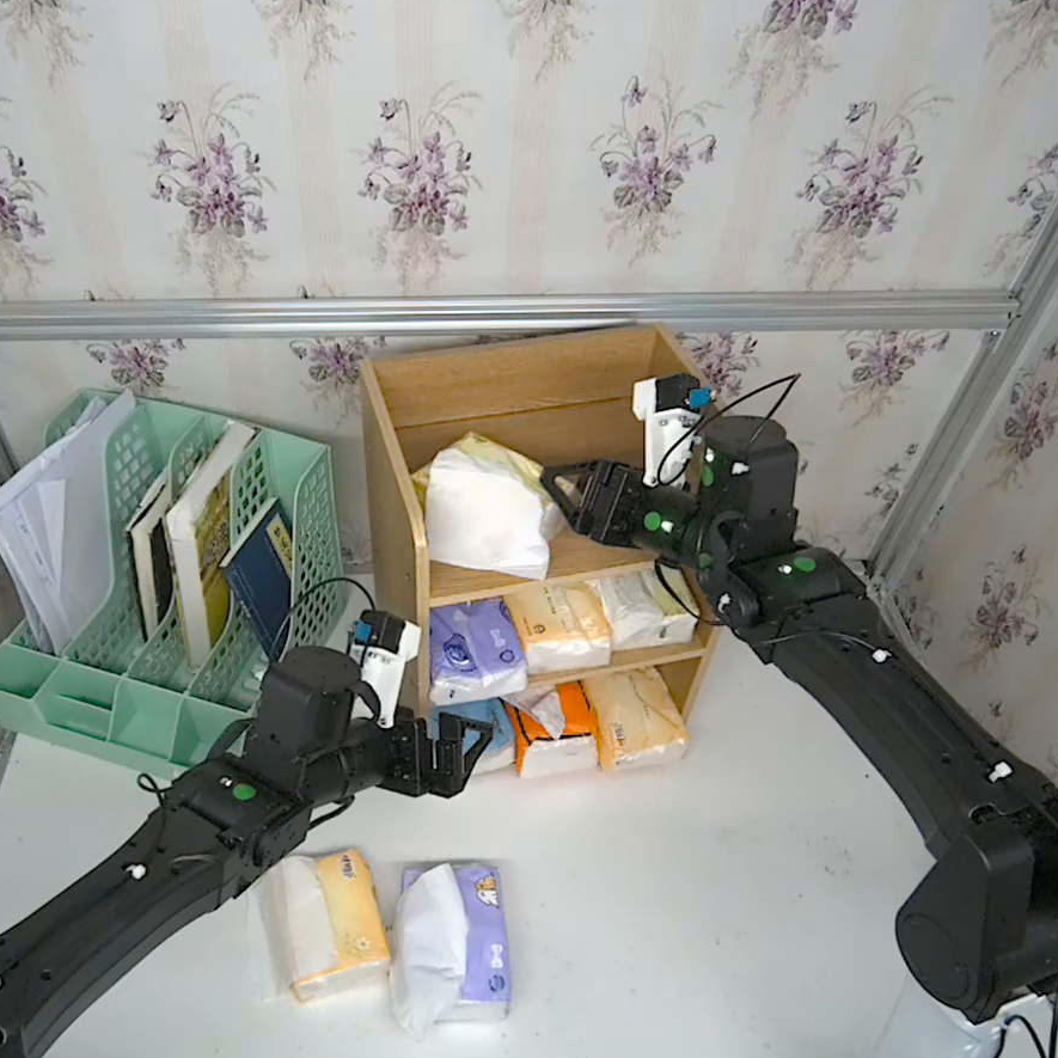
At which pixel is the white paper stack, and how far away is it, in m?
(53, 524), 0.931 m
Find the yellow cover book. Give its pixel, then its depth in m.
(200, 523), 0.914 m
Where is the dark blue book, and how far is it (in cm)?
(258, 572), 102.2 cm
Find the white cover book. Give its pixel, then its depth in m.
(151, 533), 0.974 m
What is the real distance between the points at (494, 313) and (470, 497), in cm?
31.6
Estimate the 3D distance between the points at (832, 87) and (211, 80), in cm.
58.5
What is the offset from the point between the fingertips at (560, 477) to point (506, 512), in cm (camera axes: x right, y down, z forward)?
-5.2, 3.7, -3.2
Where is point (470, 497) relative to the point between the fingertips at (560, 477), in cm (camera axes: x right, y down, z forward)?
-8.4, 2.5, -3.6
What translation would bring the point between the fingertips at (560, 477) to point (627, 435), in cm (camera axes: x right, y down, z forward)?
8.4, -6.4, 10.4
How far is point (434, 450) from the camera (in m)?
0.79
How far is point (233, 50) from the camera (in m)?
0.80
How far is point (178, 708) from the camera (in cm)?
97.7
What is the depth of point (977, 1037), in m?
0.54
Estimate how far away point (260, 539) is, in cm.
103.6
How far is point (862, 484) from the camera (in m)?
1.18
